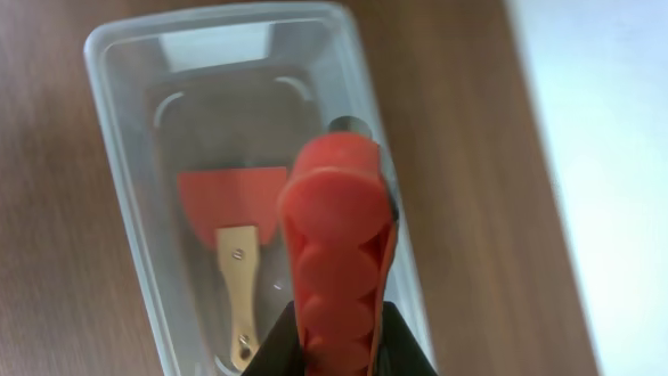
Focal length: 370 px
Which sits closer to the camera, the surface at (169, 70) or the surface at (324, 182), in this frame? The surface at (324, 182).
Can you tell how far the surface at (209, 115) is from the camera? 0.348m.
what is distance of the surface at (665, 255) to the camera 0.365m.
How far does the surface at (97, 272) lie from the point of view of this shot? 0.316m.
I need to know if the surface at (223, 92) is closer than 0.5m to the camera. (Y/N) Y.
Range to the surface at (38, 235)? 0.305m.
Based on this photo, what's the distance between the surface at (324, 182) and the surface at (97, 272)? 0.337m.
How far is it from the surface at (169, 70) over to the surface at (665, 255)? 0.507m.
